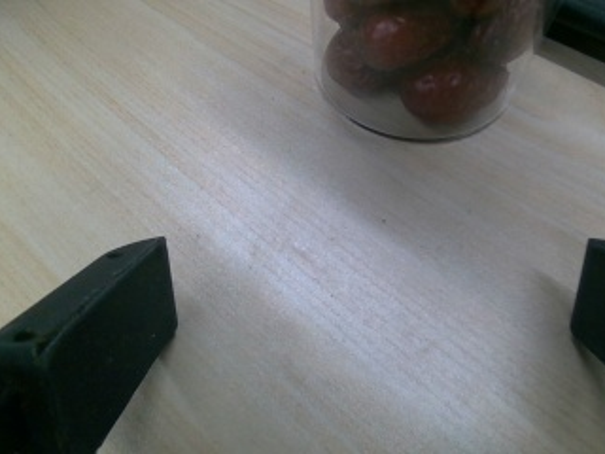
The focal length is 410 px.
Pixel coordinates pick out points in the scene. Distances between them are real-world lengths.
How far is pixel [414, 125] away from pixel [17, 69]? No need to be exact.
13 centimetres
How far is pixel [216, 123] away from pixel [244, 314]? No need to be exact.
6 centimetres
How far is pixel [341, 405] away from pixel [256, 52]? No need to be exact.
11 centimetres
